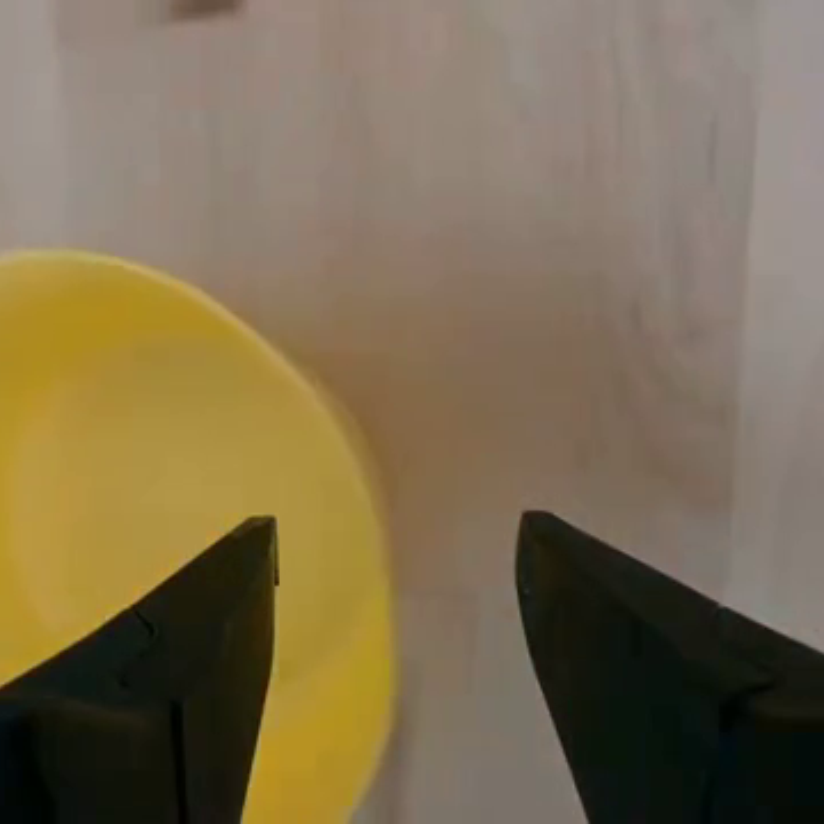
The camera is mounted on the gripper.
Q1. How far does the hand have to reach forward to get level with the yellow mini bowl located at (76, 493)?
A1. 6.4 centimetres

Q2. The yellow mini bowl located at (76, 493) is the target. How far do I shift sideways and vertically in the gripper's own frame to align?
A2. left 6.8 centimetres, then down 2.3 centimetres

